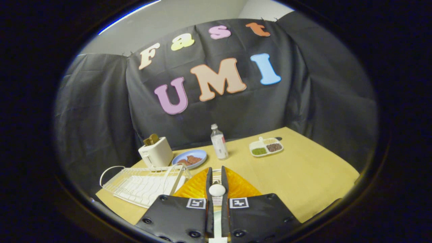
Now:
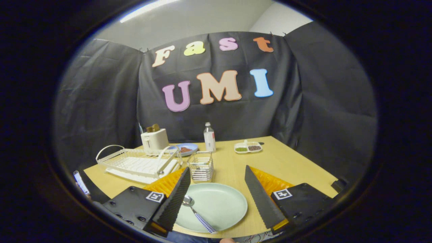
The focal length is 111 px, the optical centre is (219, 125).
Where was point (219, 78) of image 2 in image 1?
[217, 69]
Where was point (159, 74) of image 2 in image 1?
[148, 75]
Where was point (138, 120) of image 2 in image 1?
[135, 130]
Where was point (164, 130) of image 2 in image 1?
[164, 139]
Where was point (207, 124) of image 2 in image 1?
[213, 127]
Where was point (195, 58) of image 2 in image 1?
[185, 51]
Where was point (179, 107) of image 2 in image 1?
[176, 108]
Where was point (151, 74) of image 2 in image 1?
[139, 77]
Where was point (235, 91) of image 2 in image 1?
[238, 81]
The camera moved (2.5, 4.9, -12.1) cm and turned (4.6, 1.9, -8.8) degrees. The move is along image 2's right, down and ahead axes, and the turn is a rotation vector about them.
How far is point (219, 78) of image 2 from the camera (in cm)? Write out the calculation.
Same point in image 1: (217, 69)
Lens distortion: too large to triangulate
Depth by eye ≈ 87.8 cm
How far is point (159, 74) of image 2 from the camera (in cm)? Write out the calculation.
Same point in image 1: (148, 75)
Lens distortion: too large to triangulate
Depth by eye ≈ 90.2 cm
